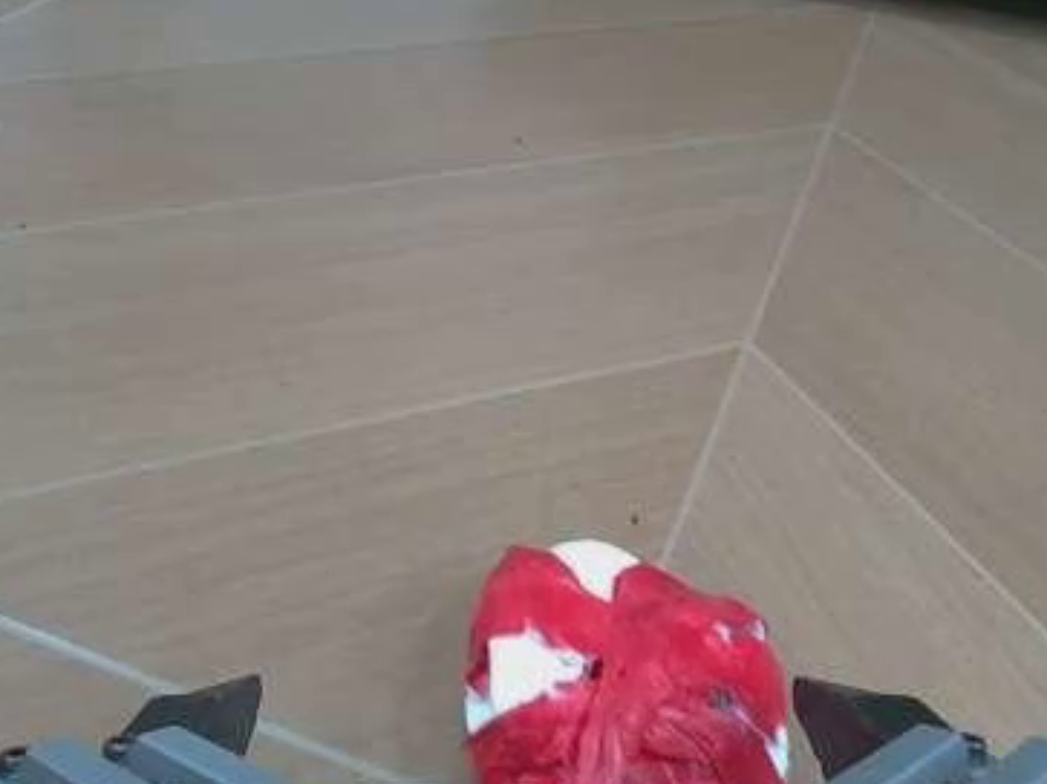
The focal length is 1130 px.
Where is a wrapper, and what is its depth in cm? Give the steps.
Pixel: (618, 675)
Edges: (465, 670), (783, 670)
Span in the image = 783 - 465 = 318 px
Physical span ≈ 6.5 cm
Distance = focal length * physical span / span in the image = 1130 * 6.5 / 318 = 23.1 cm
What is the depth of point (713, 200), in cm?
45.9
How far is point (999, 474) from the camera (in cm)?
33.6
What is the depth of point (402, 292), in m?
0.39
